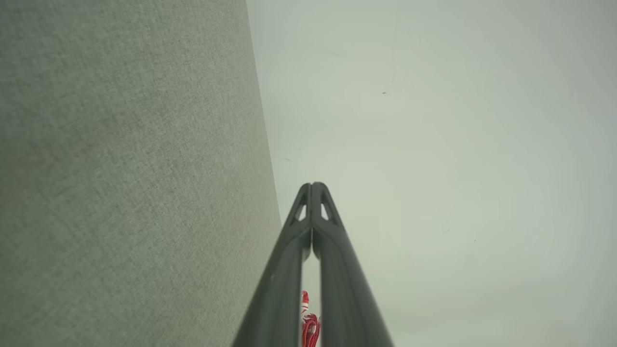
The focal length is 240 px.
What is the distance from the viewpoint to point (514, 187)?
1.610 ft

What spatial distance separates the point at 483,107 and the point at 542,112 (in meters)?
0.127

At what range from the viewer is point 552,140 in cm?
45.7

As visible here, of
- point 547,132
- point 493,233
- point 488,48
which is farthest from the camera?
point 493,233

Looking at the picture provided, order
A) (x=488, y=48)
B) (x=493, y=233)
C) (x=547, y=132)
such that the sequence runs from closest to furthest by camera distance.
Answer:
(x=488, y=48) < (x=547, y=132) < (x=493, y=233)

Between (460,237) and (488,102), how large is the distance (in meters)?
0.300

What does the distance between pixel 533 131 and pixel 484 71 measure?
169mm

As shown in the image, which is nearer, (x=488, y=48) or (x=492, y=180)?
(x=488, y=48)

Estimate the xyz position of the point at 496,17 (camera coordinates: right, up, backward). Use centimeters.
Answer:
(31.4, 27.8, -37.0)

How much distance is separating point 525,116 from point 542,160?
11.1 centimetres

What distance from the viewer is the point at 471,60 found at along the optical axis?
16.12 inches

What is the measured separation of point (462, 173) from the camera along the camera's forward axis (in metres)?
0.481

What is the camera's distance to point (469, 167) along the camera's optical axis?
475 mm

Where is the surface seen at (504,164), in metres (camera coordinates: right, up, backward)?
(0.404, 0.039, -0.470)

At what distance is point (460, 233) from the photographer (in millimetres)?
536

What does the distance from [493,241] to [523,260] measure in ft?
0.378

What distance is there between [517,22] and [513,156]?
9.64 inches

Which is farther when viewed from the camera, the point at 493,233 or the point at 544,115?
the point at 493,233

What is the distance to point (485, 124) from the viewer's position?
1.476ft

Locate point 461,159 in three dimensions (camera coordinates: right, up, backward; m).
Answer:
(0.316, 0.049, -0.477)

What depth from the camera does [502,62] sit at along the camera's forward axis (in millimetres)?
402

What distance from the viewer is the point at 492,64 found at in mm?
406
